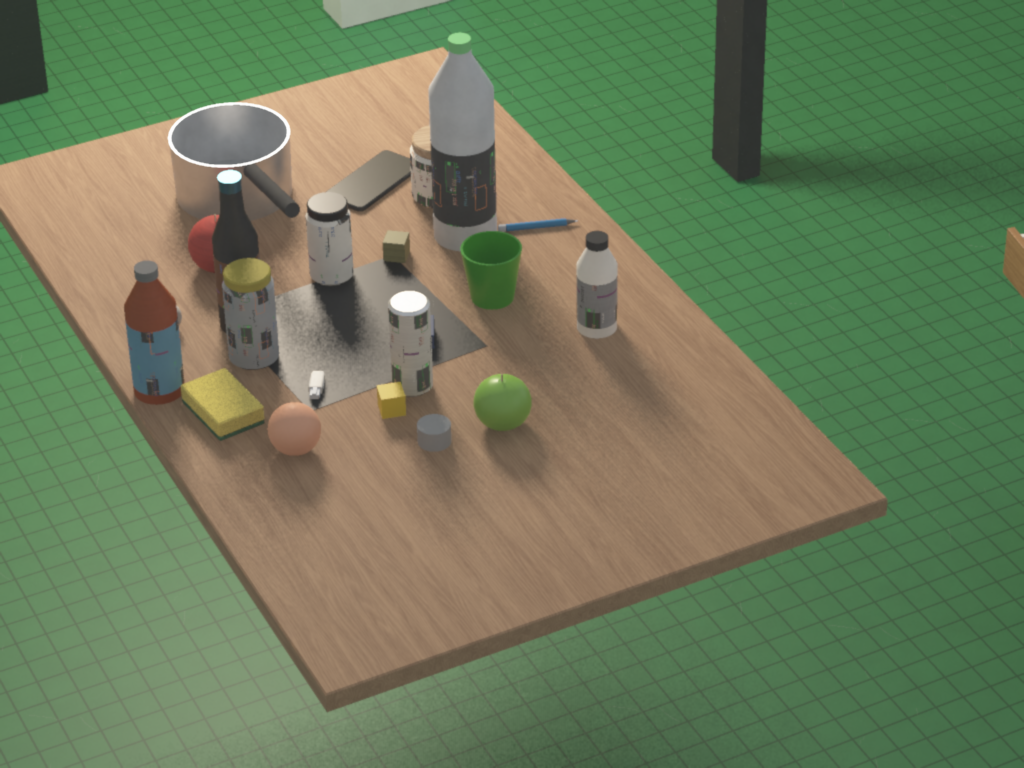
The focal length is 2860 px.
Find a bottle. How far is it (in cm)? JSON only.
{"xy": [597, 288], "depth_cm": 372.3}
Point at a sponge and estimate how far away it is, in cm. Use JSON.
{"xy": [222, 404], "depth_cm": 362.0}
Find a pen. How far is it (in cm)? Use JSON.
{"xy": [535, 224], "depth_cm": 397.6}
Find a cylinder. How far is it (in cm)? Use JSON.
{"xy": [434, 432], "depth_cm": 357.0}
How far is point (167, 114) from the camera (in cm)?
572.8
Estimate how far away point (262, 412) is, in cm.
362.1
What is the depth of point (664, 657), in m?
4.412
